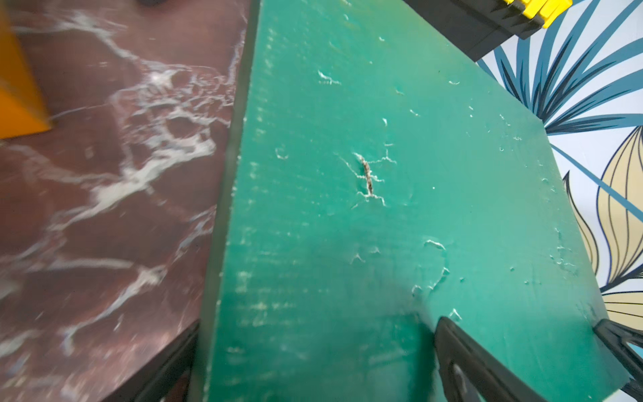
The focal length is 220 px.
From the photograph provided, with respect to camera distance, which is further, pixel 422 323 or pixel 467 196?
pixel 467 196

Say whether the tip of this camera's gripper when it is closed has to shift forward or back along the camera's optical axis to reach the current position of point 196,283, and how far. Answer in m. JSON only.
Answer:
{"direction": "forward", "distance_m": 0.088}

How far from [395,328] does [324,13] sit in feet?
0.509

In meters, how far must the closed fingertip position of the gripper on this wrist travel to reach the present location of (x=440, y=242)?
0.075

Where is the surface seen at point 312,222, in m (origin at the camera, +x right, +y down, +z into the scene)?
(-0.003, 0.008, 0.089)

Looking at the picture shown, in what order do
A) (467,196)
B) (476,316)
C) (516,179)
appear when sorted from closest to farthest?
(476,316) → (467,196) → (516,179)

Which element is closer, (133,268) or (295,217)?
(295,217)

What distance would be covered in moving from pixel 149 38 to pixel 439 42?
258mm

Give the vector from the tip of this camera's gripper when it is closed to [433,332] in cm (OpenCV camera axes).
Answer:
(4.9, 0.3, 0.3)

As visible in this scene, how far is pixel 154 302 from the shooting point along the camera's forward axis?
6.67 inches

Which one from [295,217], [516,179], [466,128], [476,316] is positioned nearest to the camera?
[295,217]

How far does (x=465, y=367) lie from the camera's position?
75mm

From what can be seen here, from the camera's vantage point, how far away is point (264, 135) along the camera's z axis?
0.089 meters

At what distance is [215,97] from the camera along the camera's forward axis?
221 mm

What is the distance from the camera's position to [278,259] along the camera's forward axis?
0.079m

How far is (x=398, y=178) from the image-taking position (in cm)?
12.1

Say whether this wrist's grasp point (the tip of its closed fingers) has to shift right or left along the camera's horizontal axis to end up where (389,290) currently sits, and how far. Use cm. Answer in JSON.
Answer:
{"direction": "right", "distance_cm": 2.9}

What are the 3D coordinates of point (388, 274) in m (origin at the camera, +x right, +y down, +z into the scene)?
(0.029, 0.030, 0.098)

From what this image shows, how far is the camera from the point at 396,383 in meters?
0.083

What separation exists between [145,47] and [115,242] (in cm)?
16.2

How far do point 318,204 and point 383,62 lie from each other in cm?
10.5

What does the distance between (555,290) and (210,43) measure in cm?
37.4

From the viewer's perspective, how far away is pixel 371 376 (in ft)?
0.259

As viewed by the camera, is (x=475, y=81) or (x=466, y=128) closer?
(x=466, y=128)

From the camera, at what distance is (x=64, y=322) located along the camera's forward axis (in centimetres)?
14.7

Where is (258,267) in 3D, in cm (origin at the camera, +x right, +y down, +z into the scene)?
(-2.1, 2.1, 7.5)

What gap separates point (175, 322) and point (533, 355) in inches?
9.49
